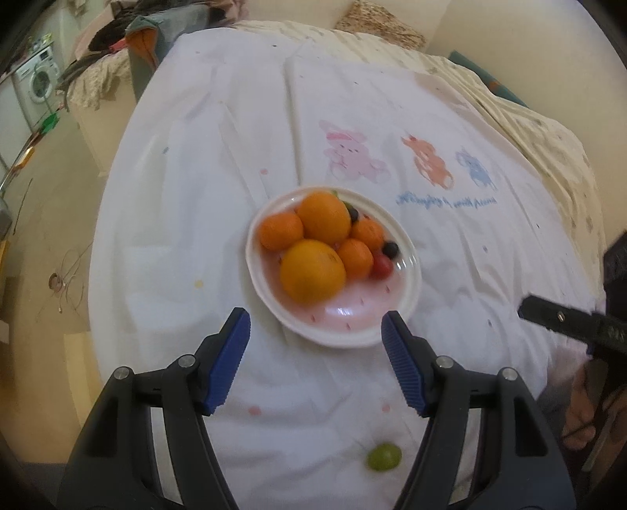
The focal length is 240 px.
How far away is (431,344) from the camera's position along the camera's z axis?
0.807ft

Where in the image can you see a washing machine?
(37, 80)

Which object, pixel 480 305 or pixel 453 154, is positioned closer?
pixel 480 305

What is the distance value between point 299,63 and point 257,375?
64.5cm

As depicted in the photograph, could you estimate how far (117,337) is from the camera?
0.168m

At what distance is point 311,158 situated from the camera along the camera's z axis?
0.340 meters

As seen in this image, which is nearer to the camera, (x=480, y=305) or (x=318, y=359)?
(x=318, y=359)

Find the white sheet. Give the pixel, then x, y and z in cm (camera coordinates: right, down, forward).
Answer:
(195, 219), at (-12.7, -3.5, 23.4)

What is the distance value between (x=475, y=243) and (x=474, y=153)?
321mm

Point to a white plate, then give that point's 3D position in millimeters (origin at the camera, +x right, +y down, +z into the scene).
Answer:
[407,283], at (108, 36, 267)

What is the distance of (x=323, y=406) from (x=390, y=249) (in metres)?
0.191

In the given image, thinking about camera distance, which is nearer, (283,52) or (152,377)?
(152,377)

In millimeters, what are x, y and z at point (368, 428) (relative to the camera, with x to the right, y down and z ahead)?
(51, 167, 180)

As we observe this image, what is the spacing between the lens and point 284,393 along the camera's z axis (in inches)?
7.35

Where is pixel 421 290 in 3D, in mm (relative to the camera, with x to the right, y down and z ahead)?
(134, 48, 282)

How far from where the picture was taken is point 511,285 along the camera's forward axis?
31.7 cm

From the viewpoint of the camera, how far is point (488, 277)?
313mm

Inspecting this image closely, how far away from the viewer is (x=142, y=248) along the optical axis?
19.8 centimetres

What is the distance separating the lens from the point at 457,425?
45mm

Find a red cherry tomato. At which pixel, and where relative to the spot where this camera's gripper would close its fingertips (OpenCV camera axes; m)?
(382, 266), offset (0.075, -0.019, 0.131)

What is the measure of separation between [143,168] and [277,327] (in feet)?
0.840
